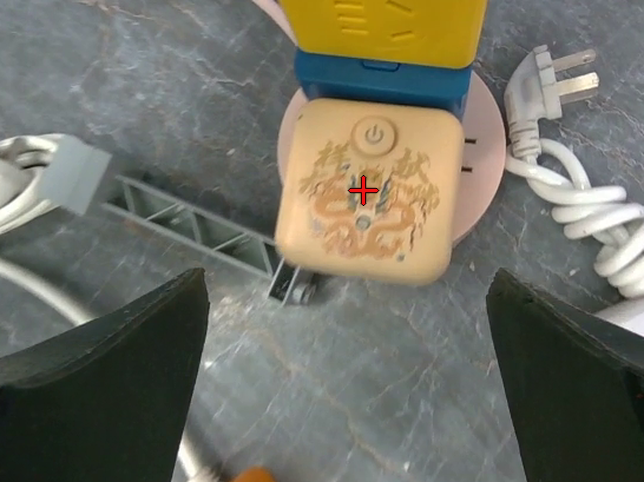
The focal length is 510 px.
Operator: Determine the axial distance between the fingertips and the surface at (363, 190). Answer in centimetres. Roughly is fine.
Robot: roughly 3 cm
